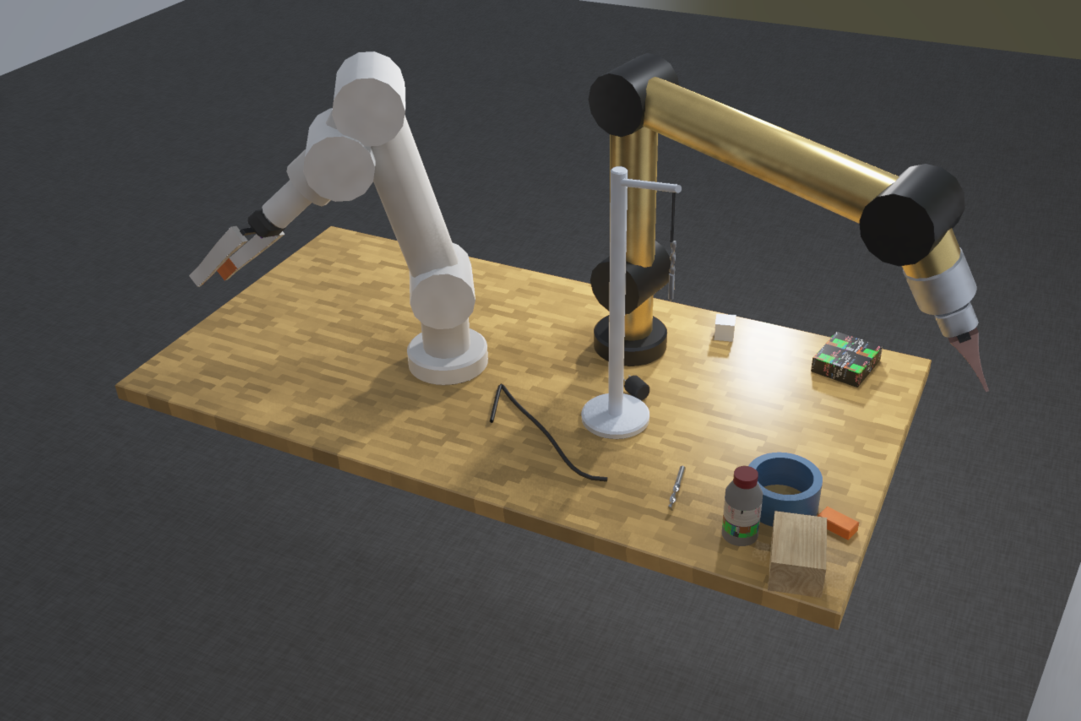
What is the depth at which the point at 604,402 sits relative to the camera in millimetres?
1669

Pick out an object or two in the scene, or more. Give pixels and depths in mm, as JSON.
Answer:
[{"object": "plug", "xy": [637, 387], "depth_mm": 1679}]

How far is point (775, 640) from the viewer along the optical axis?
242.2cm

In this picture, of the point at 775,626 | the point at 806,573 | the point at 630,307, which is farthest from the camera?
the point at 775,626

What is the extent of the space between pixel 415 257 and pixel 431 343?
156 millimetres

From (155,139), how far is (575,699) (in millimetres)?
3471

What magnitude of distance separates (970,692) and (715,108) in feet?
4.811

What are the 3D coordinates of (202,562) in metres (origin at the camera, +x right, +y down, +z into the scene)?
(-0.809, 0.484, 2.666)

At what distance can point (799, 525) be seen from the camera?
1.389 m

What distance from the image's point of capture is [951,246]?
1315mm

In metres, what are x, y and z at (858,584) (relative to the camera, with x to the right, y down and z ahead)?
(0.728, 0.514, 2.552)

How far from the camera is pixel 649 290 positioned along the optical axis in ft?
5.606

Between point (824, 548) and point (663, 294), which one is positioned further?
point (663, 294)

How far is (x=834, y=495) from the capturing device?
150.5 cm

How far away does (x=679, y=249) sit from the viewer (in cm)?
388.4

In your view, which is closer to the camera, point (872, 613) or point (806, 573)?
point (806, 573)

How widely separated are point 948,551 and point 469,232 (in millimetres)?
2070

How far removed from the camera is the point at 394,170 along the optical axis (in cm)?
155.4
